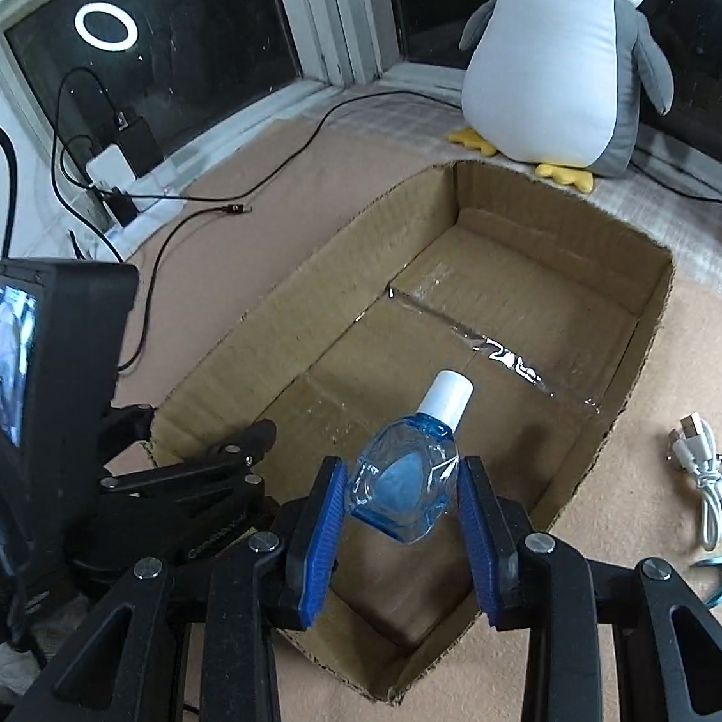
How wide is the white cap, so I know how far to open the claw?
1.3 cm
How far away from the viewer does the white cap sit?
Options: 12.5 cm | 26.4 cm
12.5 cm
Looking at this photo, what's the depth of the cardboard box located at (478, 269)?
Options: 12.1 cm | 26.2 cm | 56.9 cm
26.2 cm
